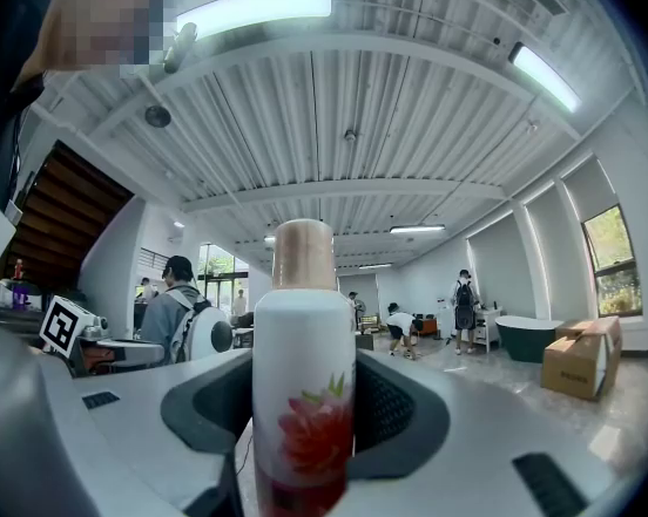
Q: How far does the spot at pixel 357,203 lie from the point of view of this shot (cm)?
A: About 285.1 centimetres
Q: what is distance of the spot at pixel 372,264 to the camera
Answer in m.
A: About 5.734 metres
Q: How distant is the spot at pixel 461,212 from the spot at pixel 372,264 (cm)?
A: About 304.6 centimetres
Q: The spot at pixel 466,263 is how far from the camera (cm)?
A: About 385.9 centimetres
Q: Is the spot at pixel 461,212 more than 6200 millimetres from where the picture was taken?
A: No
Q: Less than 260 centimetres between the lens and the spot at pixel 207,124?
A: Yes
